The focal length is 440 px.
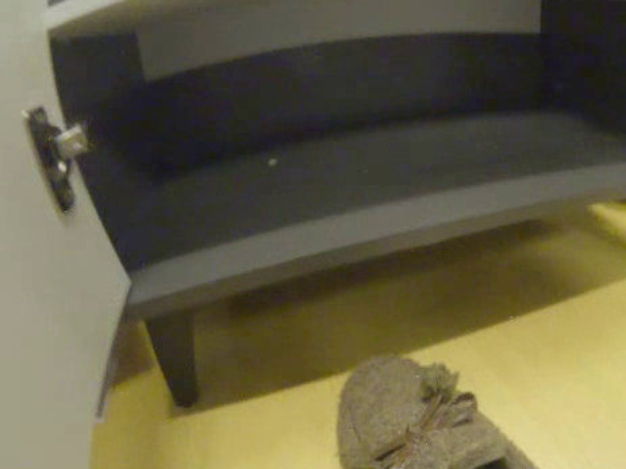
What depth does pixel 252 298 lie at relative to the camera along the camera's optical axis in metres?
0.419

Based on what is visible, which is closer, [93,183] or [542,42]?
[93,183]

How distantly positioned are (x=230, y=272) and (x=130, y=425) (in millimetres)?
184

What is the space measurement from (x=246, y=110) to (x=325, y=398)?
1.145 ft

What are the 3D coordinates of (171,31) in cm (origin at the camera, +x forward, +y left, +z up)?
(39.9, 16.7, 24.5)

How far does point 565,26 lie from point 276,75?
0.338 metres

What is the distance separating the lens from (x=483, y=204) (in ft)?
0.879

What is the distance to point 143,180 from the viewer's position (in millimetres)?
398

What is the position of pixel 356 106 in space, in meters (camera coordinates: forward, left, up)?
(0.482, -0.043, 0.170)

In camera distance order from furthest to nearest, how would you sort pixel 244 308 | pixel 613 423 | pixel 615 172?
pixel 244 308 > pixel 615 172 > pixel 613 423

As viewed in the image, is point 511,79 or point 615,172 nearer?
point 615,172

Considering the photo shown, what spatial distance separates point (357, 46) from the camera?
444 mm

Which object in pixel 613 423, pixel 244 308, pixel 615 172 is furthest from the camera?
pixel 244 308

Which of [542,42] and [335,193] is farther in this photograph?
[542,42]

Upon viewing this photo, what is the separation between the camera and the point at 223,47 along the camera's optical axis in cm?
42.3

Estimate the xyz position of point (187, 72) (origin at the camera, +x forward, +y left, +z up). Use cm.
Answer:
(42.9, 14.7, 19.9)

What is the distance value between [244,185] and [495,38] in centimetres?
36.1

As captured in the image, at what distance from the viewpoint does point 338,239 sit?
26.5 cm

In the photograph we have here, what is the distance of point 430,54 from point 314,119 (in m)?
0.160

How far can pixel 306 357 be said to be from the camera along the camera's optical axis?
0.331m

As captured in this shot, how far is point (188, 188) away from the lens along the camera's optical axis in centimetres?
40.7

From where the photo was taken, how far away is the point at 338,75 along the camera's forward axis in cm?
46.0

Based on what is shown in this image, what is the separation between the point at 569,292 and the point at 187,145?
1.411ft
